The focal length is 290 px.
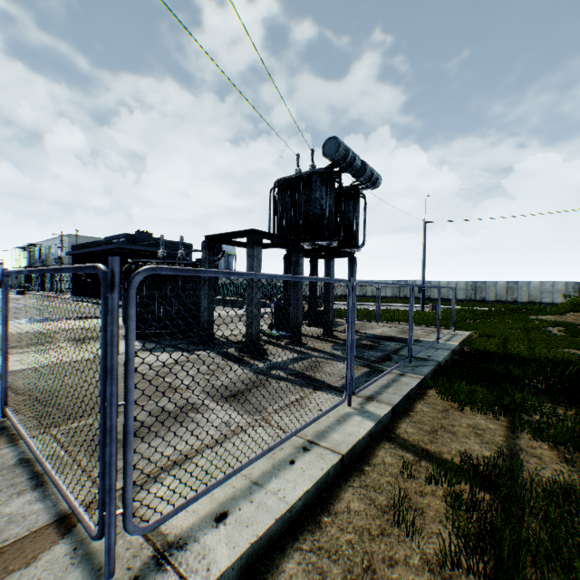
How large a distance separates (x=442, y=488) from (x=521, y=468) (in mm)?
953

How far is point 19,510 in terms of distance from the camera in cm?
258

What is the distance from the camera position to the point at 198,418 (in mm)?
4426

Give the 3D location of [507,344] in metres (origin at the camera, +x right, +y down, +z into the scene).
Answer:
(8.01, 2.01, 10.66)

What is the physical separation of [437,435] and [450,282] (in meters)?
46.7

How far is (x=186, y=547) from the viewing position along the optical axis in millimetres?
2250

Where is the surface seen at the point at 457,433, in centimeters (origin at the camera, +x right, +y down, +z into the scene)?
(259, 222, 449)

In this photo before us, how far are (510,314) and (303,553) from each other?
20.8m

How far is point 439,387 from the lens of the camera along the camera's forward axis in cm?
618

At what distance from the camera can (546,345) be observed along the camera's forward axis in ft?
36.0

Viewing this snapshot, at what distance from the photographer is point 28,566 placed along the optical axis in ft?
6.80

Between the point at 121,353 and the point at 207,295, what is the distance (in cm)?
296

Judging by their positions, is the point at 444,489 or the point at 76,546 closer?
the point at 76,546

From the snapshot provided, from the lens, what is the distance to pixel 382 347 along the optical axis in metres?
10.0

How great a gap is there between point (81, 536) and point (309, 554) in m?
1.85

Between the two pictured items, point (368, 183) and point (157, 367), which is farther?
point (368, 183)

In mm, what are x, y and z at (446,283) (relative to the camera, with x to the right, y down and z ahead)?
(24494, -1065, 45438)

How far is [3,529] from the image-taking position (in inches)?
93.6

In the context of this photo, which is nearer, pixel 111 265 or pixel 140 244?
pixel 111 265

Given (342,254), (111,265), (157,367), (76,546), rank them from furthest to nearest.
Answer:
(342,254) → (157,367) → (76,546) → (111,265)

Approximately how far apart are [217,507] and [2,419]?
391cm

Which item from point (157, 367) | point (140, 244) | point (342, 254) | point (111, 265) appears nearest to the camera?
point (111, 265)

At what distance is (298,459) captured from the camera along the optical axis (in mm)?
3439
